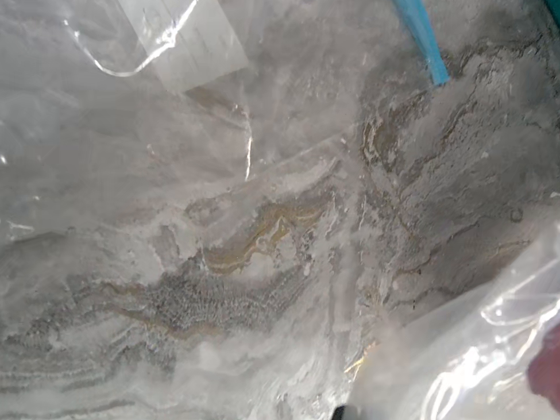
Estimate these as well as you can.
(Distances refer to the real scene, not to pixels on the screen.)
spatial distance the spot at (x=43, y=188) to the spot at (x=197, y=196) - 2.8 inches
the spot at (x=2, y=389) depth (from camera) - 8.4 inches
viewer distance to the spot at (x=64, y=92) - 9.2 inches
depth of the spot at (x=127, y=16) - 9.6 inches
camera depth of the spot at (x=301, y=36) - 10.4 inches
